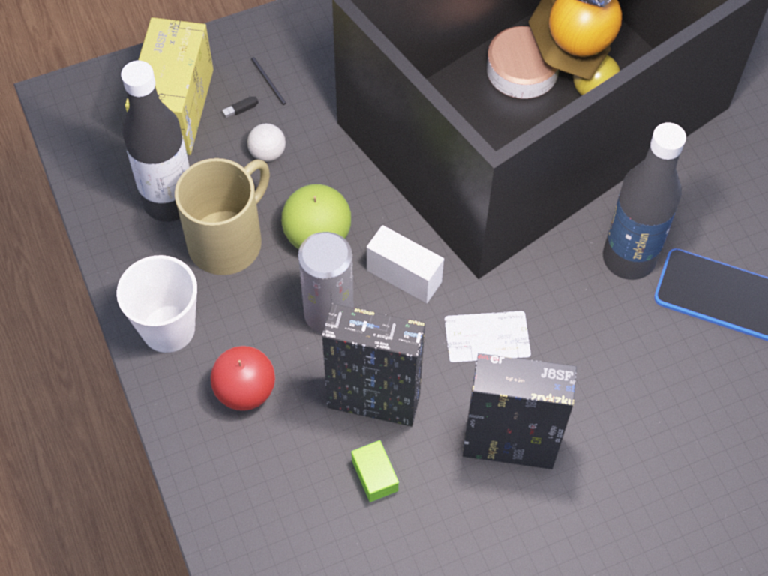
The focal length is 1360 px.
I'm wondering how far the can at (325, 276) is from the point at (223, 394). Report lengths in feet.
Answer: approx. 0.5 feet
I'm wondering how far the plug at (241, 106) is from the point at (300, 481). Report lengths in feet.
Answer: approx. 1.5 feet
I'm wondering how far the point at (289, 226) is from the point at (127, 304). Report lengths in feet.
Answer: approx. 0.6 feet
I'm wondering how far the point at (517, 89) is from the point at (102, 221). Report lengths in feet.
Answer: approx. 1.6 feet
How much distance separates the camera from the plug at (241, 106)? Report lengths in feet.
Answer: approx. 5.2 feet
